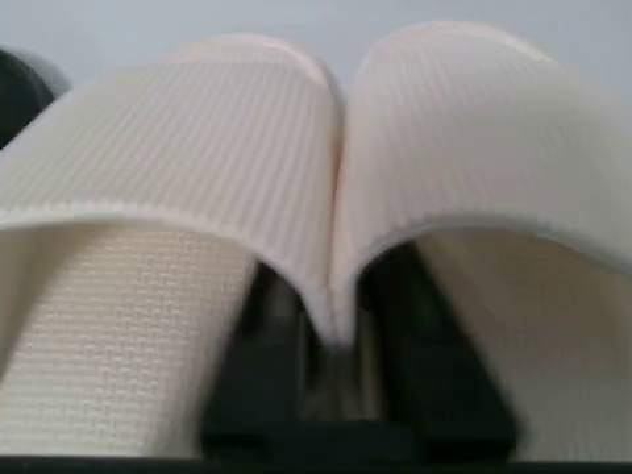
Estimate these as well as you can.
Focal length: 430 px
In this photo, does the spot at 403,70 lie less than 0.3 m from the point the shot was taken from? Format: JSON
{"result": true}

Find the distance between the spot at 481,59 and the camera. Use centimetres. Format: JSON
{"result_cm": 16.1}

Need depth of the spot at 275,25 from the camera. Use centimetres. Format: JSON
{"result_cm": 23.9}

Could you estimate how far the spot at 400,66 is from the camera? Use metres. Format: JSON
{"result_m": 0.158}

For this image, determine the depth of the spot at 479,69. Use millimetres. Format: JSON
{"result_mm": 153}

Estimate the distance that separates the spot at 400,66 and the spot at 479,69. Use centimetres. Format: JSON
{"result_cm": 2.8}

